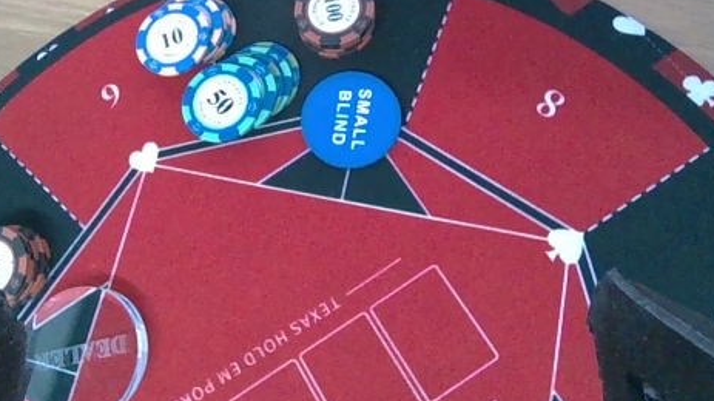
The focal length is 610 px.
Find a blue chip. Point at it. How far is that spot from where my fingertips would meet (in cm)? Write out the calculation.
Where the fingertips would meet: pixel (307, 319), depth ≈ 9.6 cm
Blue chip: pixel (352, 113), depth ≈ 29.3 cm
Ahead = object depth - fingertip depth = 29.3 - 9.6 = 19.7 cm
Right of the fingertips ≈ 2.3 cm
Down from the fingertips ≈ -3.2 cm
Total distance = sqrt(ahead^2 + right^2 + down^2) = sqrt(19.7^2 + 2.3^2 + (-3.2)^2) = 20.1 cm
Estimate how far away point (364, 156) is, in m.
0.286
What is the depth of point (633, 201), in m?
0.259
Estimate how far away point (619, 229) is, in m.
0.257
